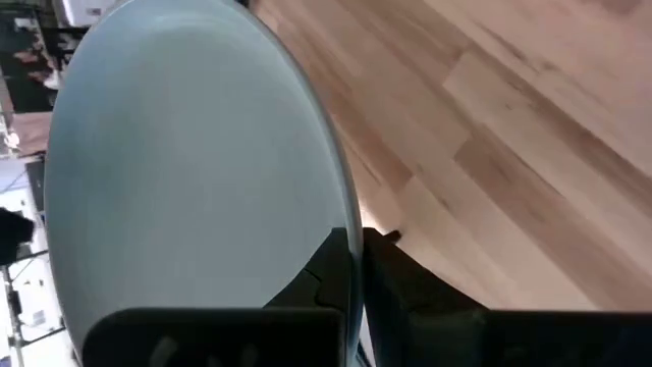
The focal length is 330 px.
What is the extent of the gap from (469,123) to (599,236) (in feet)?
0.411

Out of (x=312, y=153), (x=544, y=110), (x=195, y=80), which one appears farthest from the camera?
(x=544, y=110)

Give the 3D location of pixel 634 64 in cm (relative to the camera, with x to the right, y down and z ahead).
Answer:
(18.2, -7.3, 19.5)

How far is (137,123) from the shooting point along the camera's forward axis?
16.9 cm

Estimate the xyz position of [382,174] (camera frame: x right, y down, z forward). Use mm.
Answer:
(63, -14, 383)

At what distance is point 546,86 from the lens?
0.232 m

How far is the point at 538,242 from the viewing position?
0.866 feet

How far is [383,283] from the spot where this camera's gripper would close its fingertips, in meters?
0.036

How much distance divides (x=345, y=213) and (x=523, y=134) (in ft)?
0.726

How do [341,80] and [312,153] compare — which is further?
[341,80]

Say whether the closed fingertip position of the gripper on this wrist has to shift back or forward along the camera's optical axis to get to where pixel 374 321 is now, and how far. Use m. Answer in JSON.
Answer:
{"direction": "back", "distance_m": 0.027}

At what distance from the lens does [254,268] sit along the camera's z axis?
0.497 feet

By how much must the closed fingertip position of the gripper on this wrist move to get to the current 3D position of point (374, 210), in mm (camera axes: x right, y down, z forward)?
(47, 11, 300)

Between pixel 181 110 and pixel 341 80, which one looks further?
pixel 341 80

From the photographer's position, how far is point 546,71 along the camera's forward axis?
230 mm

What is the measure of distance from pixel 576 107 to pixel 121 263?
0.304 meters

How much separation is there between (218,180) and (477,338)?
138mm

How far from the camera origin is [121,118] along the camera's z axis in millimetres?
170

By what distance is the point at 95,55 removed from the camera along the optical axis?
0.154m

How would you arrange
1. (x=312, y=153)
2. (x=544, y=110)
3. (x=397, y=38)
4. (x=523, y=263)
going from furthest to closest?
(x=397, y=38) → (x=523, y=263) → (x=544, y=110) → (x=312, y=153)

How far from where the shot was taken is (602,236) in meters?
0.229

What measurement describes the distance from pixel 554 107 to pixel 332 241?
8.76 inches

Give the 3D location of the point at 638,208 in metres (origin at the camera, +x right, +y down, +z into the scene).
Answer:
(0.200, 0.014, 0.210)

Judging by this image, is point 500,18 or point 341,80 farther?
point 341,80

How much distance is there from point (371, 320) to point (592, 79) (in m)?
0.228

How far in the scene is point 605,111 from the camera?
0.689 feet

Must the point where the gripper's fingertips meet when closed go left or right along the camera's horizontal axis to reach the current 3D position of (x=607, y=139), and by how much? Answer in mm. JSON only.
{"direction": "right", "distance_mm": 172}
